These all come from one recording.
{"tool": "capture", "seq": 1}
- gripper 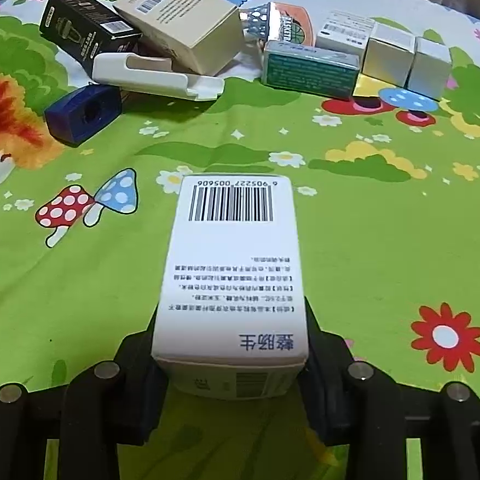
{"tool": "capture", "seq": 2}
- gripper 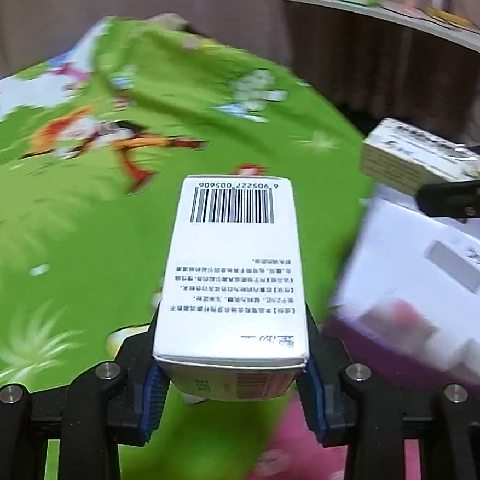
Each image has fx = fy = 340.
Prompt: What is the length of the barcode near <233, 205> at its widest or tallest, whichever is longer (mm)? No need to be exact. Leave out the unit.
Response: 26

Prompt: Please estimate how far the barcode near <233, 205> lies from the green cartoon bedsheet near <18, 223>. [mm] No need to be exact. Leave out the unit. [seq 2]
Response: 276

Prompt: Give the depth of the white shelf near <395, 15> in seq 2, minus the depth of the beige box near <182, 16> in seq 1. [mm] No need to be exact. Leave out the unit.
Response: 522

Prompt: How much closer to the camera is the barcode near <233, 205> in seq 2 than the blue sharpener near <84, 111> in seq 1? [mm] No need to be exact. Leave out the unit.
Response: 89

